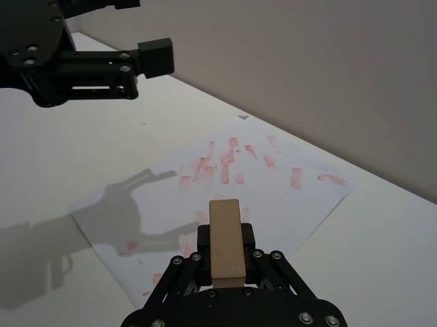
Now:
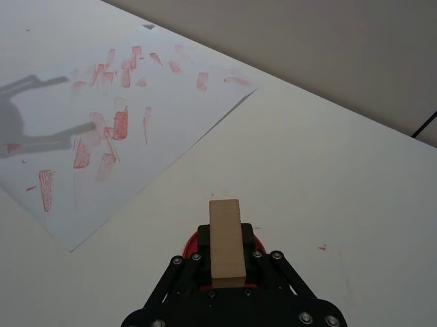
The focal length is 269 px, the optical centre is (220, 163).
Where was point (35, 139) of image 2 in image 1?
[150, 238]
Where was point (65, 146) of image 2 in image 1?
[174, 248]
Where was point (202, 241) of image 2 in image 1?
on the gripper
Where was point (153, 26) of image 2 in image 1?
[247, 116]
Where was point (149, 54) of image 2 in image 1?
[245, 147]
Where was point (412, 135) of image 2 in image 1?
out of view
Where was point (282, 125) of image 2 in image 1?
[385, 236]
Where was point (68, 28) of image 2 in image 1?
[175, 120]
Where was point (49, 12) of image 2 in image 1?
[160, 105]
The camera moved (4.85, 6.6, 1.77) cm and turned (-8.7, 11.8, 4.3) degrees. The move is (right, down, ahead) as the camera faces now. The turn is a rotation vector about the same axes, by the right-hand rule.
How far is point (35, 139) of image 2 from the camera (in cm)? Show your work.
In image 1: (150, 238)
Lens distortion: small
Without the rotation = (150, 238) rotated by (8.7, -11.8, -4.3) degrees = (95, 207)
Parallax in y = 207 - 139 = 68 px
Pixels from centre = 207 - 163 = 44 px
Depth = (focal length · move down - pixels from centre · move ahead) / parallax = (269 · 6.6 - 44 · 1.77) / 68 = (1775.4 - 77.88) / 68 = 1697.52 / 68 = 25.0 cm
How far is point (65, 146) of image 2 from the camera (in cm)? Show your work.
In image 1: (174, 248)
Lens distortion: small
Without the rotation = (174, 248) rotated by (8.7, -11.8, -4.3) degrees = (122, 213)
Parallax in y = 213 - 146 = 67 px
Pixels from centre = 213 - 163 = 50 px
Depth = (focal length · move down - pixels from centre · move ahead) / parallax = (269 · 6.6 - 50 · 1.77) / 67 = (1775.4 - 88.5) / 67 = 1686.9 / 67 = 25.2 cm
